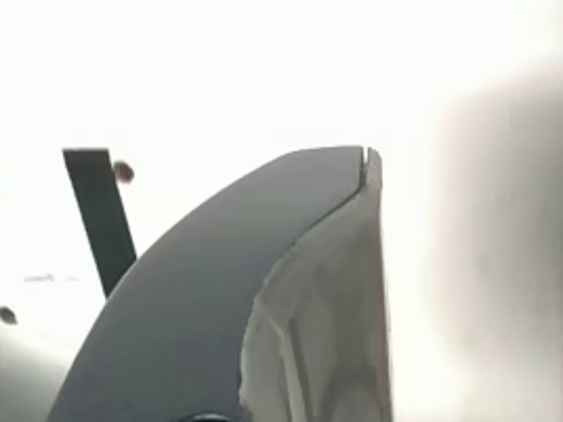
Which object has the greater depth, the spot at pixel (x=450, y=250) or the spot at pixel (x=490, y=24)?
The spot at pixel (x=450, y=250)
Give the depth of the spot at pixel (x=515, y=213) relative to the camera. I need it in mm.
275 millimeters
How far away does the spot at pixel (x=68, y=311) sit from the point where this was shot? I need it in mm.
360 millimeters
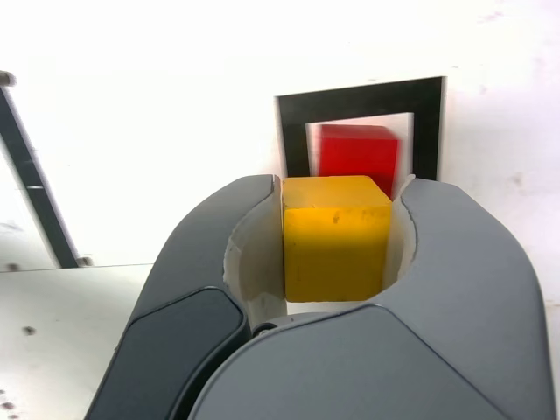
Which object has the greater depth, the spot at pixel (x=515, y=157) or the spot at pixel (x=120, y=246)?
The spot at pixel (x=120, y=246)
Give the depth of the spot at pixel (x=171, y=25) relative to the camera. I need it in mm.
194 millimeters
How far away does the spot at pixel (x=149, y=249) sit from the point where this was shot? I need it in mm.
256 millimeters
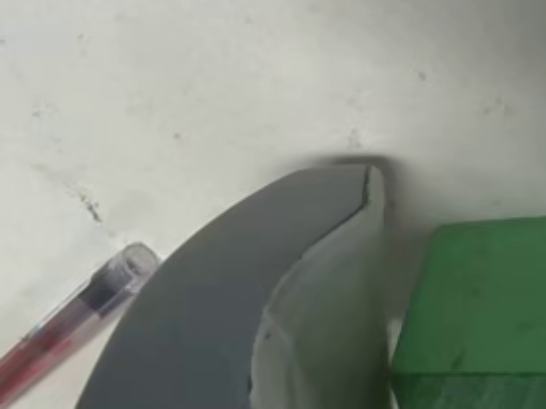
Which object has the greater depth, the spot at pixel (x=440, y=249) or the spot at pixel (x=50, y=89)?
The spot at pixel (x=50, y=89)
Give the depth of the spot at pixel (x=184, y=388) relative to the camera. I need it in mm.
81 millimeters
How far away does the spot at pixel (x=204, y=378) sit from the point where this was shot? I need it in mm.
81 millimeters
